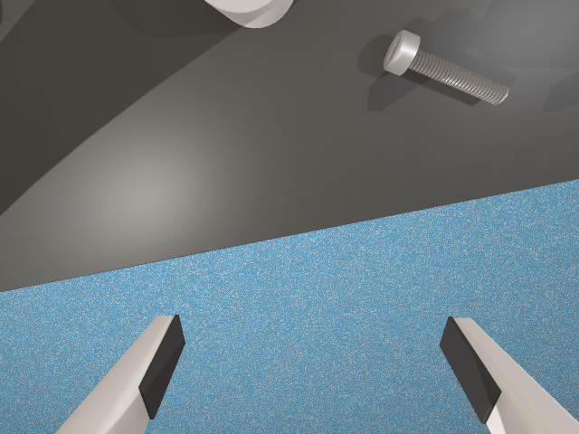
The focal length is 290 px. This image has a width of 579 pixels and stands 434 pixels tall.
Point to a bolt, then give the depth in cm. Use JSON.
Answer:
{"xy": [439, 69], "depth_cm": 17.7}

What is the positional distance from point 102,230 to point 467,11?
1.049 ft

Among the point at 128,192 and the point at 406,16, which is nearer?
the point at 406,16

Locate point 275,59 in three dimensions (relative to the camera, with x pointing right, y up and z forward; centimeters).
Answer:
(-0.9, 10.5, 19.1)

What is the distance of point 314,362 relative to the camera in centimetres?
126.0

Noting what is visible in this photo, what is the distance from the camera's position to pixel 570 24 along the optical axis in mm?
178

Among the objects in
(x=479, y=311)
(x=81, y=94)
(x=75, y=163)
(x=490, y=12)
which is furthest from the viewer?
(x=479, y=311)

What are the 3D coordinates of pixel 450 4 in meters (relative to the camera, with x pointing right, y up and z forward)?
(0.098, 0.130, 0.175)

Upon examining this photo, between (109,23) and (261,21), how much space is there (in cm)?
10.4

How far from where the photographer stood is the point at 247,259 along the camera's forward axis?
1013 millimetres

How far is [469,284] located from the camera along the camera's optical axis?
103.9cm

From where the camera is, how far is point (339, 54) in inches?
7.44

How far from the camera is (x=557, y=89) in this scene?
195 mm

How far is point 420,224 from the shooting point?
3.056ft

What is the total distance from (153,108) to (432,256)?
3.287ft

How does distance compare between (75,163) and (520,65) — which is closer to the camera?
(520,65)

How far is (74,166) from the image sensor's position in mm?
230

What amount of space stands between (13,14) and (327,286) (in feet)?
3.308
